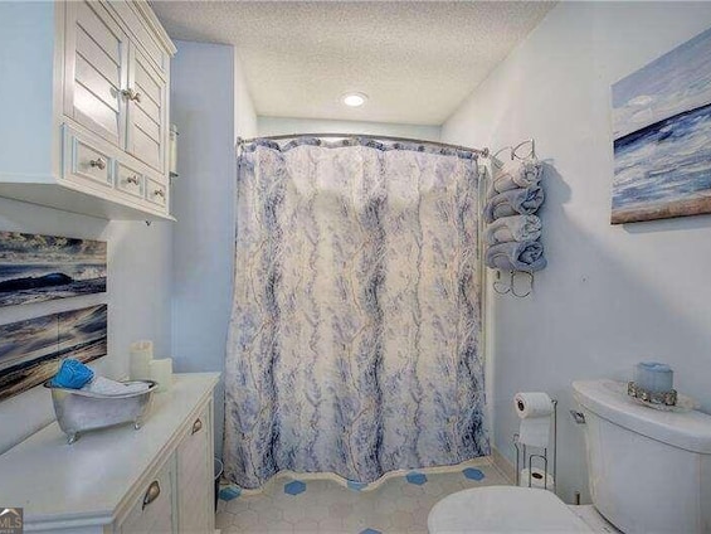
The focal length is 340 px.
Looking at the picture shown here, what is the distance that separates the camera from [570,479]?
4.93 ft

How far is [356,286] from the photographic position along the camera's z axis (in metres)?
1.84

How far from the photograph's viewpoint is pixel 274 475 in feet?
6.08

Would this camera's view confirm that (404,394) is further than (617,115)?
Yes

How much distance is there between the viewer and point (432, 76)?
2130mm

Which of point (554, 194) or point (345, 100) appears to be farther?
point (345, 100)

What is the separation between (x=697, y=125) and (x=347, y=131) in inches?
85.9

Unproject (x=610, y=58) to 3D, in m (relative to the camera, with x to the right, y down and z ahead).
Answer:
(0.96, -0.78, 1.32)

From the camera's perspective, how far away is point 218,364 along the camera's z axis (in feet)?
6.12

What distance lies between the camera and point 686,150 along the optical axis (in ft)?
3.35

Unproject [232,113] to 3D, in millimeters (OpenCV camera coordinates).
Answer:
(-669, -826, 1847)

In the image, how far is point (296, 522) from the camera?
1590 mm

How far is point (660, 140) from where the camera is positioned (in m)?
1.09

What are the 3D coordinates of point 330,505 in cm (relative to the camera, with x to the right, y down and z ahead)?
(-13, 117, 169)

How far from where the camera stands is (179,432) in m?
1.04

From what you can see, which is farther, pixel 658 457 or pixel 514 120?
pixel 514 120

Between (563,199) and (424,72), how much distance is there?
1137 mm

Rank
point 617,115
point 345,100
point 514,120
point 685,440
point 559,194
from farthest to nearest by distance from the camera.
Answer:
1. point 345,100
2. point 514,120
3. point 559,194
4. point 617,115
5. point 685,440

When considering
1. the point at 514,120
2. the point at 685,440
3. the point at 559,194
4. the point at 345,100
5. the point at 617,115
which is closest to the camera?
the point at 685,440

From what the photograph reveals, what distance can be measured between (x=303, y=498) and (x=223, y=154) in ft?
6.01

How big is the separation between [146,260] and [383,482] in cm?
165

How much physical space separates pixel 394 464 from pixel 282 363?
0.84m

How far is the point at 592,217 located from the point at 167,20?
2100mm
